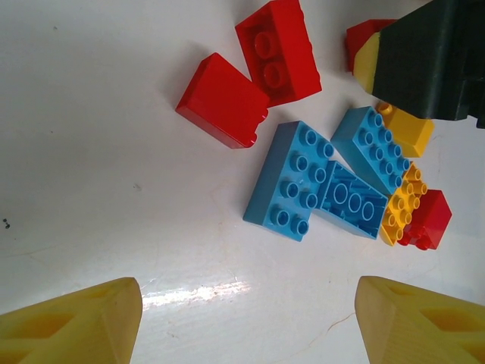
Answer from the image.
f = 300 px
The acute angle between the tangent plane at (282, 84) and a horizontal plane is 86°.
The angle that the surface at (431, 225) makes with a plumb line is 88°.
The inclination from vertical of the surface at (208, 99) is 88°.
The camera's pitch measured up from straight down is 33°.
